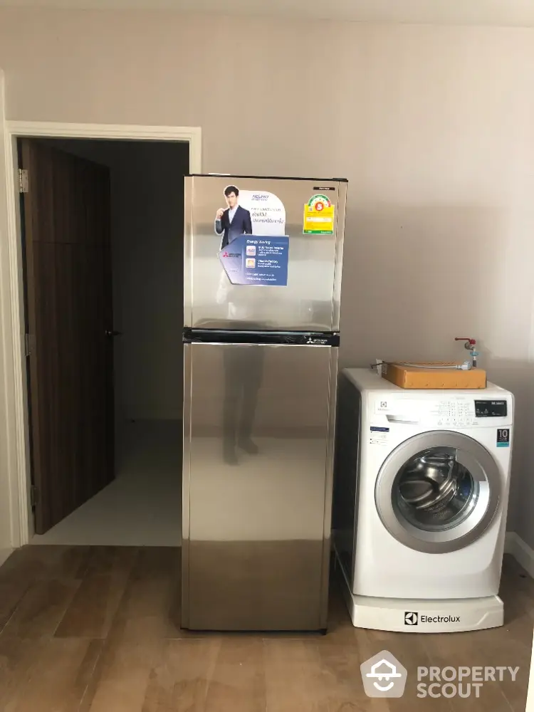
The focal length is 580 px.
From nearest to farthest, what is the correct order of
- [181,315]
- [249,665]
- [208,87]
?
[249,665] → [208,87] → [181,315]

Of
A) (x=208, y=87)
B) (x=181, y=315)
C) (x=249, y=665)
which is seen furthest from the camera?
(x=181, y=315)

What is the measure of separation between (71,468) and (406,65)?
2.76 meters

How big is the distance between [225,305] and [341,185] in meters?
0.60

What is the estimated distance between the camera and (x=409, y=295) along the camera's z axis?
2914 millimetres

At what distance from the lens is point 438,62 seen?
2.74 meters

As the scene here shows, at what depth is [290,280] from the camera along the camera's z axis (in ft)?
6.96

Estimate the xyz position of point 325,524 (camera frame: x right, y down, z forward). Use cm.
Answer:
(23, 66, 227)

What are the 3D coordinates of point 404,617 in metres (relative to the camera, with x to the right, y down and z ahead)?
(0.56, 1.07, 2.37)

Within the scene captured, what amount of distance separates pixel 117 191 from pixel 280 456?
364 cm

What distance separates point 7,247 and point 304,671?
2266 millimetres

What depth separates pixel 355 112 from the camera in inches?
109

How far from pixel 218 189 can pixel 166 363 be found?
337 cm

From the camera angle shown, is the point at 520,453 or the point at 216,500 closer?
the point at 216,500

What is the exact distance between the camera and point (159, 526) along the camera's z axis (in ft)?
10.6

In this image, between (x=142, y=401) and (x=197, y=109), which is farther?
(x=142, y=401)

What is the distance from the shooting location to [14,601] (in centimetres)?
250

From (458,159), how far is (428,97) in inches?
12.8

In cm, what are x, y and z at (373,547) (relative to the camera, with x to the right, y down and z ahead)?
(44, 78, 237)

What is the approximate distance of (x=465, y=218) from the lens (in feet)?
9.39

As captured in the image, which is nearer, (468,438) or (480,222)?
(468,438)

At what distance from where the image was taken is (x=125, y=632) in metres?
2.32

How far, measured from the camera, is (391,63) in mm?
2736
